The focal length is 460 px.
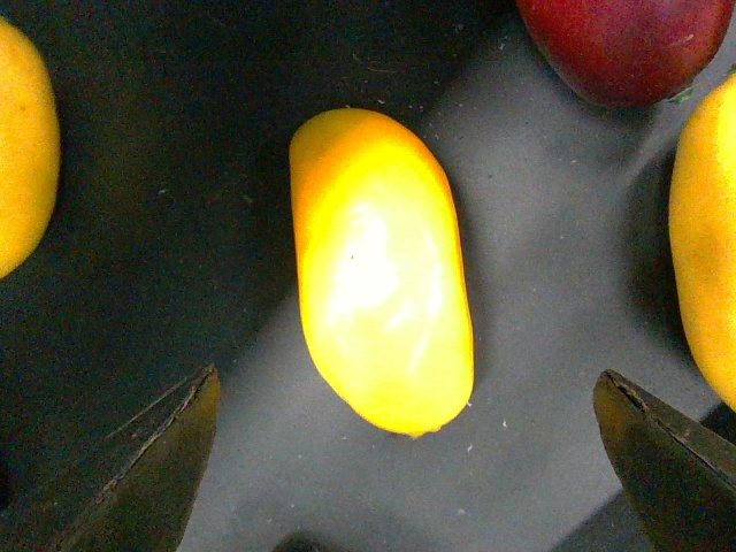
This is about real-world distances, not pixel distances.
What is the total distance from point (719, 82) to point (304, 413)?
208mm

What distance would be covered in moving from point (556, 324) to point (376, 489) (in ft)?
0.346

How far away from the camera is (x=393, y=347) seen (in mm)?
146

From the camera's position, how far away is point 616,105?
0.491 feet

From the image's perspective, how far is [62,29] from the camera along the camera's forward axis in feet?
0.693

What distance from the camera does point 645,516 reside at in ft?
0.278

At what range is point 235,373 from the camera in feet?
0.691

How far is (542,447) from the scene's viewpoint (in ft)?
0.615

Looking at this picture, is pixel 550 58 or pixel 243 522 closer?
pixel 550 58

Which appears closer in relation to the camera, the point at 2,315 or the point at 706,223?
the point at 706,223

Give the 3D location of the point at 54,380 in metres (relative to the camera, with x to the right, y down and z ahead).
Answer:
(-0.159, 0.050, 0.229)

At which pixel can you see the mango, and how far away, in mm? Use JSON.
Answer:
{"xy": [378, 269], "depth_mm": 144}

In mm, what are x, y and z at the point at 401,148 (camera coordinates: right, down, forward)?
(11, -44, 150)

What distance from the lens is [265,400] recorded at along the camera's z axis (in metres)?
0.209

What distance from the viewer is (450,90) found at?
184 millimetres

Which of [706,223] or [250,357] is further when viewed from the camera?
[250,357]

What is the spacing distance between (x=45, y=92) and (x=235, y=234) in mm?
97

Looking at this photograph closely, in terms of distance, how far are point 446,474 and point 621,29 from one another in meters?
0.173
